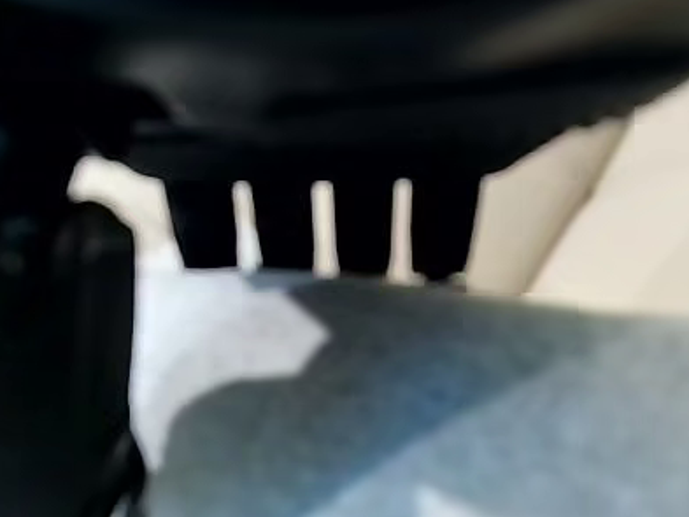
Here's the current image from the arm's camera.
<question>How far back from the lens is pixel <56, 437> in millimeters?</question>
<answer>The camera is 81 mm from pixel <56, 437>.</answer>
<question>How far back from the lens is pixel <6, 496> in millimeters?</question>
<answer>The camera is 76 mm from pixel <6, 496>.</answer>
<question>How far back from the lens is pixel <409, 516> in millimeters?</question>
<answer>The camera is 89 mm from pixel <409, 516>.</answer>
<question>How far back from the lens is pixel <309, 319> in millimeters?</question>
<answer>The camera is 113 mm from pixel <309, 319>.</answer>
